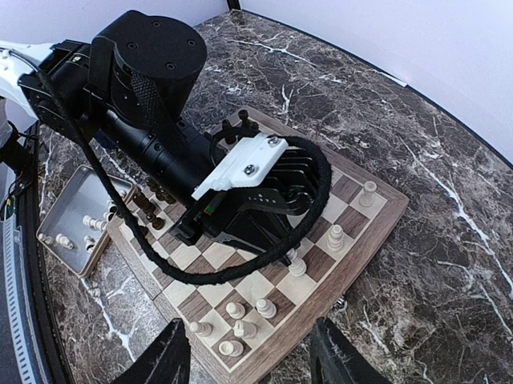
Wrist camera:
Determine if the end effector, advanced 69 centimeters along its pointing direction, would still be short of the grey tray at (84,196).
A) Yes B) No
B) No
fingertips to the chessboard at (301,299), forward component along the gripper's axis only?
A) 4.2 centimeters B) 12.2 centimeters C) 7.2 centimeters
B) 12.2 centimeters
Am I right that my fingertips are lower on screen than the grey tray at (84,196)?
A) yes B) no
A) yes
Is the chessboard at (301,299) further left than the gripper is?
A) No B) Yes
A) No
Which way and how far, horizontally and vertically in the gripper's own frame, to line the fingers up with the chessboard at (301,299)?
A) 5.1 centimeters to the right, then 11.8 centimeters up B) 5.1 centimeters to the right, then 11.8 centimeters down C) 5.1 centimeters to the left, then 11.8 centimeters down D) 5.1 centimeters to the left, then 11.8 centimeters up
B) 5.1 centimeters to the right, then 11.8 centimeters down
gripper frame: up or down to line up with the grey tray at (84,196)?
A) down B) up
A) down
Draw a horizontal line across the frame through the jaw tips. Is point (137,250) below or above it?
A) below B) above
B) above
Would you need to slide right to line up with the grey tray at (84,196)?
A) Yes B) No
B) No
